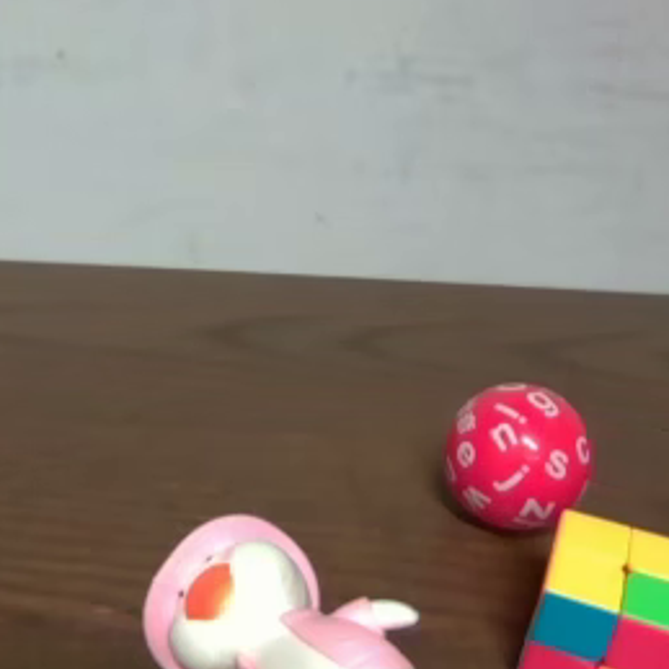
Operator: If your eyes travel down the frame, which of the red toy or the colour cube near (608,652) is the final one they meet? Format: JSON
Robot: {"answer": "the colour cube"}
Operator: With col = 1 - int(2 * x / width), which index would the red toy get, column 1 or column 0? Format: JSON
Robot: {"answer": "column 0"}
